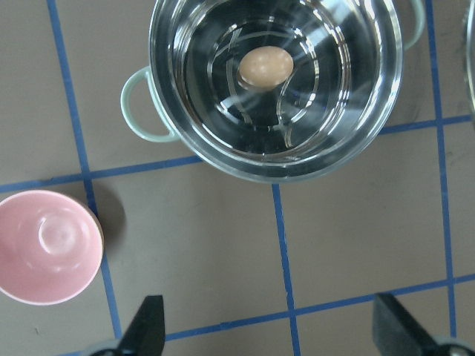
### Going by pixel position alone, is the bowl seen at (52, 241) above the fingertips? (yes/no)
Yes.

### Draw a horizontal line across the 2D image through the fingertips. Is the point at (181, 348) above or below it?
The point at (181, 348) appears below the fingertips in the 2D image.

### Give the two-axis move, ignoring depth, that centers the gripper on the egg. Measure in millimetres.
The move is 16 mm to the right and 156 mm up.

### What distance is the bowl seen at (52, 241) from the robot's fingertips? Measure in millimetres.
About 369 mm straight-line.

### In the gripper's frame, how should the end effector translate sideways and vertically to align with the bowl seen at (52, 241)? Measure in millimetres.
The alignment correction needed for the bowl seen at (52, 241) in the gripper's frame is 249 mm to the left and 50 mm down.

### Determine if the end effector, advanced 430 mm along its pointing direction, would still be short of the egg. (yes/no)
no

